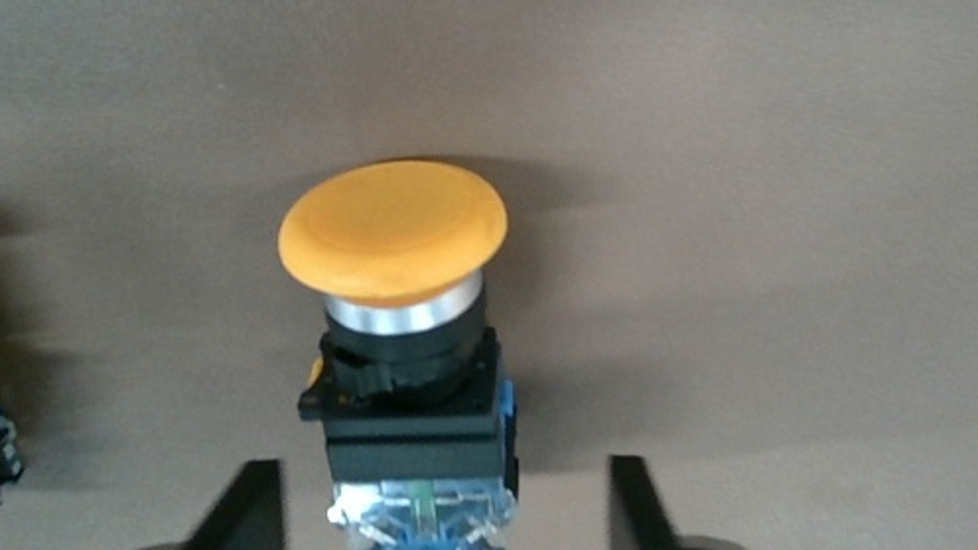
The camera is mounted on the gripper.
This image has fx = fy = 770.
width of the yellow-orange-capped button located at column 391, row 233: 0.037 m
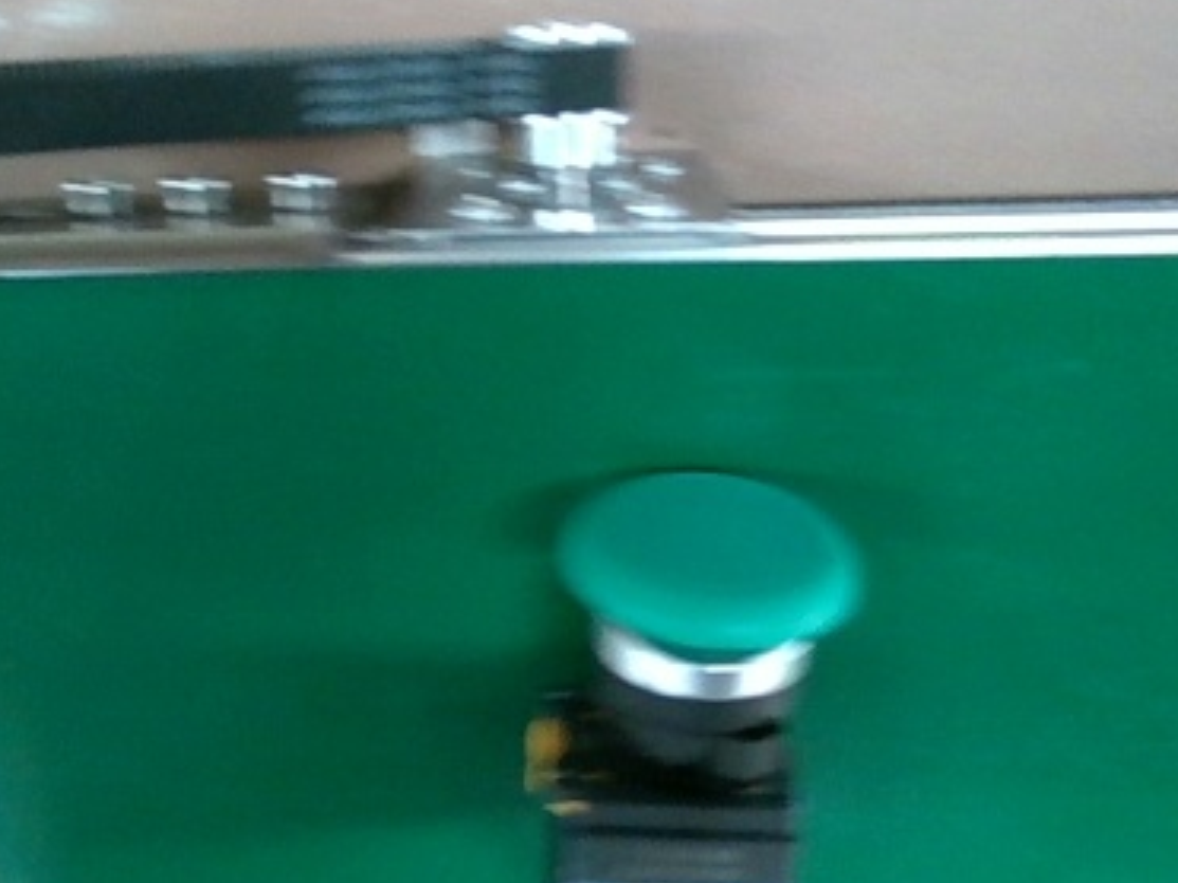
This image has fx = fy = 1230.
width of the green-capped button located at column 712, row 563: 0.027 m
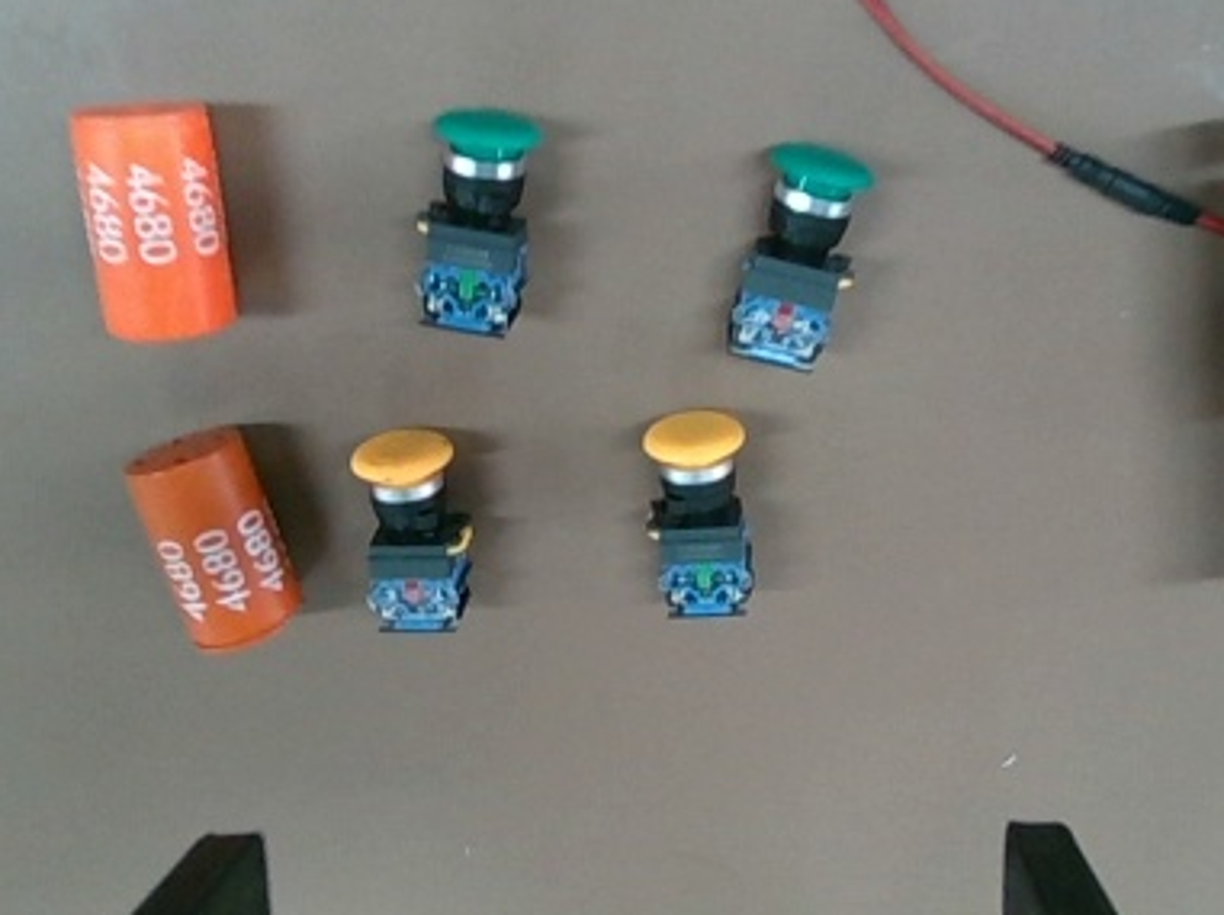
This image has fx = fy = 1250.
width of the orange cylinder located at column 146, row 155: 0.045 m
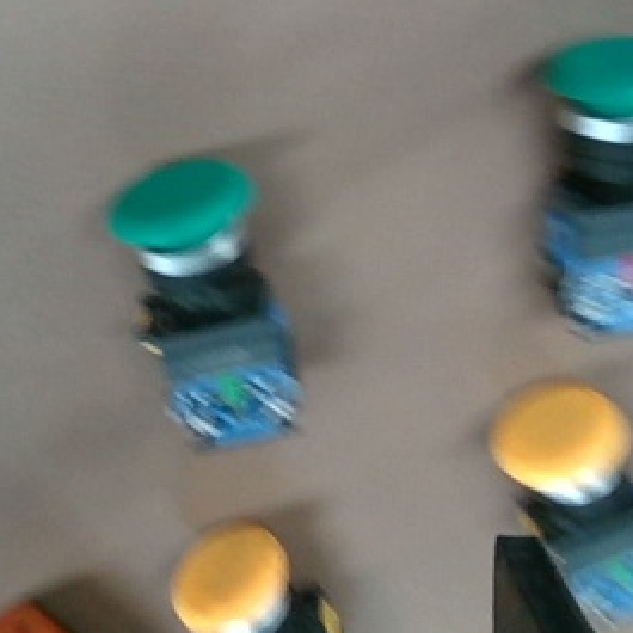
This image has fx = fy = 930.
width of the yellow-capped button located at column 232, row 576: 0.039 m
